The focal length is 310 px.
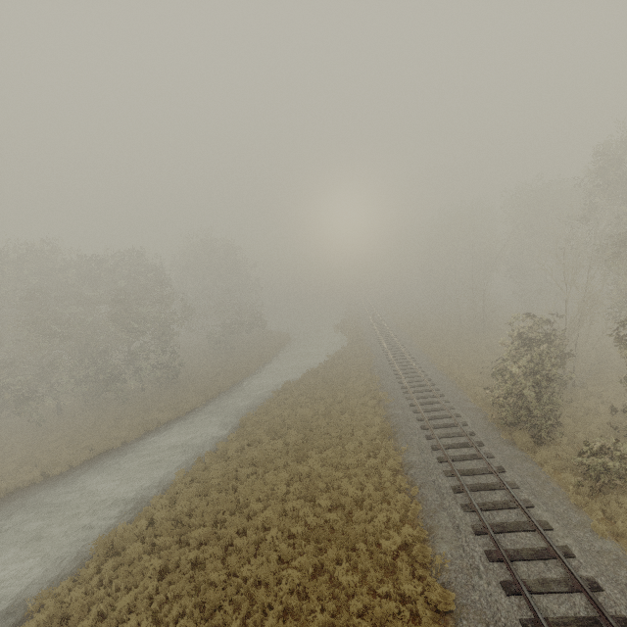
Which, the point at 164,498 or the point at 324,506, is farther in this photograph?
the point at 164,498

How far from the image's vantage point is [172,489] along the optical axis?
52.2ft

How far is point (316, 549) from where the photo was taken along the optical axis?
11.8 meters

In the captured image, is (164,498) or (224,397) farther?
(224,397)

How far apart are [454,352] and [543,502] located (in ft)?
66.8

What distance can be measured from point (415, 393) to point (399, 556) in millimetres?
12504

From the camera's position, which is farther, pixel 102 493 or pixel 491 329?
pixel 491 329

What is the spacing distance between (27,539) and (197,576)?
10.2m

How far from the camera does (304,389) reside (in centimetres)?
2742

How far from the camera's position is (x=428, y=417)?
1856 centimetres

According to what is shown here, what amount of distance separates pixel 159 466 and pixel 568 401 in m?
24.1

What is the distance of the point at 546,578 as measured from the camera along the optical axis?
8.91 metres

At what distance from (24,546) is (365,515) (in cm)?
1585

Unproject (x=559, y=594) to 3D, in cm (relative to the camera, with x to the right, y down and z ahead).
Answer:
(669, 762, 852)

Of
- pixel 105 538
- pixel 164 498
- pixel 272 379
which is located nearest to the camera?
pixel 105 538

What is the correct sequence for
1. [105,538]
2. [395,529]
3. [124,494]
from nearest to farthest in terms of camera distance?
[395,529] → [105,538] → [124,494]

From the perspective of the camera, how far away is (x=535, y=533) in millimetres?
10375

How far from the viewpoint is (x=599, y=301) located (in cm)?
1850

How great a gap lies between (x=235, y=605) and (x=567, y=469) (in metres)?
14.5

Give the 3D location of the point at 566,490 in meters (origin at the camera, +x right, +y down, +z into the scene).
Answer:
(10.14, 7.08, 12.55)

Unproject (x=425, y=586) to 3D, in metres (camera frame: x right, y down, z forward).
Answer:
(3.40, 8.26, 9.49)
